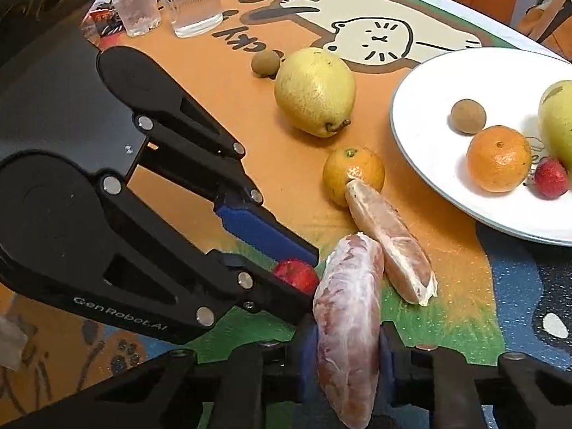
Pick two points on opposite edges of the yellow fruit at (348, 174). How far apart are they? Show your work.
Actual size ≈ 3.8 cm
Edge pixels: (324, 186), (379, 159)
Size in pixels = sqrt((379 - 324)^2 + (186 - 159)^2) = 61 px
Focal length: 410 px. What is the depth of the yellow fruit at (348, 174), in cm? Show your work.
Distance = focal length * actual size / size in pixels = 410 * 3.8 / 61 = 25.5 cm
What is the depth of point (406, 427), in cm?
18.1
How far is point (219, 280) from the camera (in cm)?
14.4
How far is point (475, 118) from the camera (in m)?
0.279
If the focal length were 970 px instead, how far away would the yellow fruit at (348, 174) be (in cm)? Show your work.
Distance = focal length * actual size / size in pixels = 970 * 3.8 / 61 = 60.4 cm
